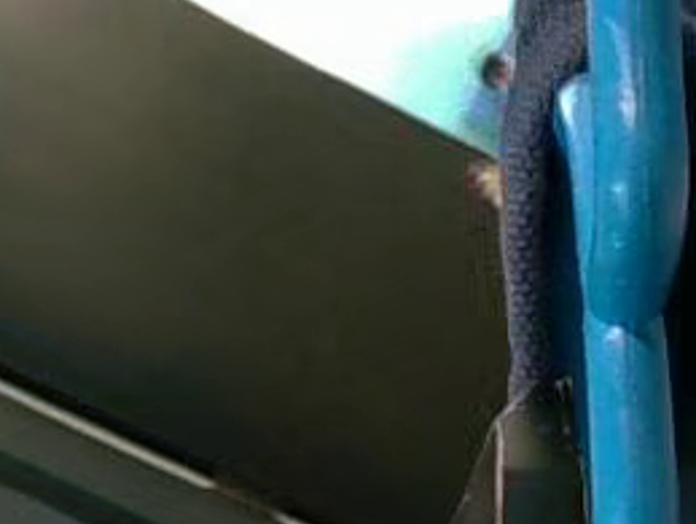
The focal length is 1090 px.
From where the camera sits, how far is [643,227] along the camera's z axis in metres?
0.071

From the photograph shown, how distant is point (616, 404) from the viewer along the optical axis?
0.237 feet

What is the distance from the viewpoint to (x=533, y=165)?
9.4 cm

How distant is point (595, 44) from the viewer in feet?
0.237

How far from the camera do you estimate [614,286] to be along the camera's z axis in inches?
2.89
